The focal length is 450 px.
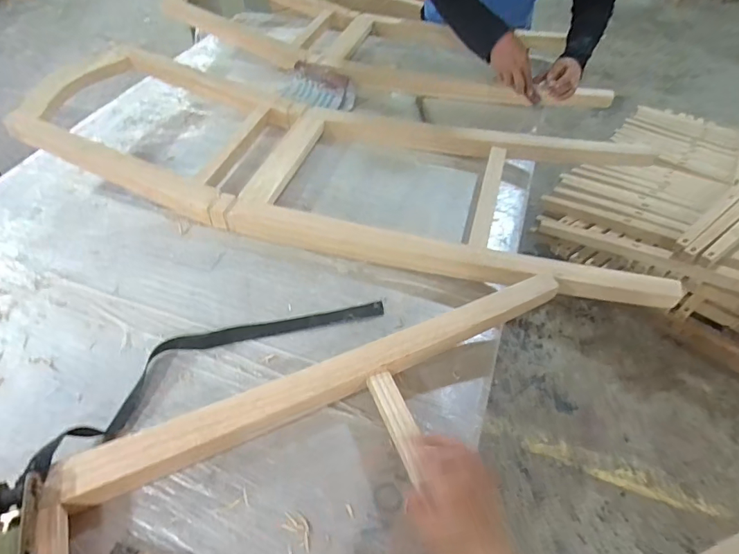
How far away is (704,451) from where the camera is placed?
1.282 meters

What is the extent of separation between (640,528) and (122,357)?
1.293 meters

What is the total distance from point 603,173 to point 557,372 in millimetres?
690

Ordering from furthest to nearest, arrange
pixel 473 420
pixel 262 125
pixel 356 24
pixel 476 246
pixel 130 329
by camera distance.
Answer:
pixel 356 24 > pixel 262 125 > pixel 476 246 > pixel 130 329 > pixel 473 420

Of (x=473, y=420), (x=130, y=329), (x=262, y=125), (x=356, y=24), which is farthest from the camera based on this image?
(x=356, y=24)

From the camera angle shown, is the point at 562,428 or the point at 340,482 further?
the point at 562,428

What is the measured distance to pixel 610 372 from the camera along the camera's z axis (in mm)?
1429

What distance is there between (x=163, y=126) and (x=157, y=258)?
0.418 m

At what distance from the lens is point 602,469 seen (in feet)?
4.118

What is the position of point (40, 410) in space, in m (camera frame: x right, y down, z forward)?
(-0.420, 0.170, 0.573)

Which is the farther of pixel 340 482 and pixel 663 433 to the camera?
pixel 663 433

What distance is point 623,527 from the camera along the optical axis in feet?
3.812

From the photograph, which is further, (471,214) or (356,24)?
(356,24)

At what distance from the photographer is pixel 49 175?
0.885m

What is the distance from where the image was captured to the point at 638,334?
1495 mm

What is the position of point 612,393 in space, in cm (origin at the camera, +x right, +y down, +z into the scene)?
(74.4, 35.8, 138.7)

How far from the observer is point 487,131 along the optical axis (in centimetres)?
97.6

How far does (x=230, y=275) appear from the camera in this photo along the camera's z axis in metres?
0.719

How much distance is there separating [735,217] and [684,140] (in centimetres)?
56.4

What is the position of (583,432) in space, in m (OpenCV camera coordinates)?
(0.621, 0.452, 1.314)

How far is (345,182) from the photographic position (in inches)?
34.95

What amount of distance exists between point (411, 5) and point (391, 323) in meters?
1.949

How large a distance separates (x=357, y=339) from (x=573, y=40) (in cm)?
95.4
